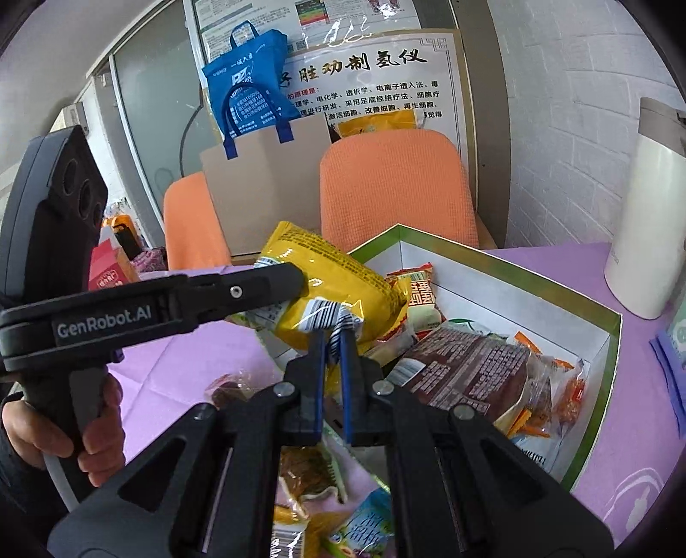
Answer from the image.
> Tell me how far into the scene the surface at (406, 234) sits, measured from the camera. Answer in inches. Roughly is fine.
around 12 inches
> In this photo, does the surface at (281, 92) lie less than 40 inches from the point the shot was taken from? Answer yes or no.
yes
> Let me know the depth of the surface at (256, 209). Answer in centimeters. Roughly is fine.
around 77 centimeters
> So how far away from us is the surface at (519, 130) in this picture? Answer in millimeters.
around 593 millimeters
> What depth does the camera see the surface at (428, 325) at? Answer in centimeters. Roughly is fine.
around 23 centimeters
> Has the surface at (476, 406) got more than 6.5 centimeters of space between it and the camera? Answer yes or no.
yes
